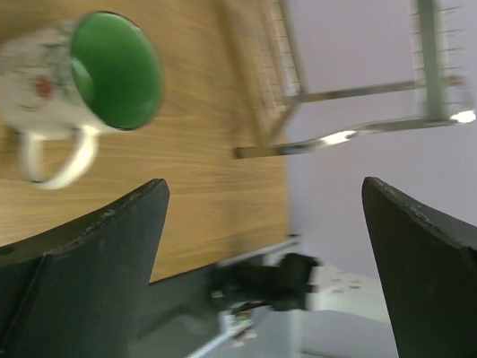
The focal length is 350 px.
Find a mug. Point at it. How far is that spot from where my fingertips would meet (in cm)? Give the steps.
Where the fingertips would meet: at (262, 184), depth ≈ 14.9 cm
Mug: at (53, 93), depth ≈ 26.2 cm
Forward = object depth − fingertip depth = 26.2 − 14.9 = 11.3 cm
Right of the fingertips ≈ -16.0 cm
Down from the fingertips ≈ -5.5 cm
Distance = √(forward² + right² + down²) = √(11.3² + (-16.0)² + (-5.5)²) = 20.3 cm
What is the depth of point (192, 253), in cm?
53.0
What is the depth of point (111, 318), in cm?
9.6
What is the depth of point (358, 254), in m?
0.854
